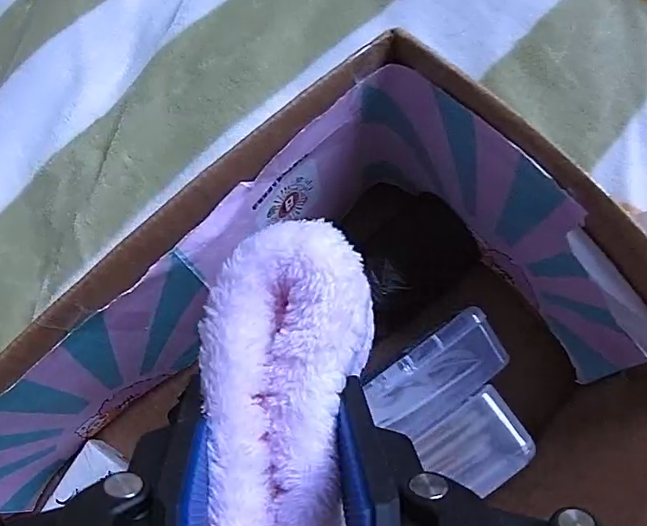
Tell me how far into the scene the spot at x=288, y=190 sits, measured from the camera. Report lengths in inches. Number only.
6.3
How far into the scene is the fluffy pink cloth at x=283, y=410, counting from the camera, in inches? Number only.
3.9
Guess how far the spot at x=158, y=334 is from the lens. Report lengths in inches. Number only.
6.5
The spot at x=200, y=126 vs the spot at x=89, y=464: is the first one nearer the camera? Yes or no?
no
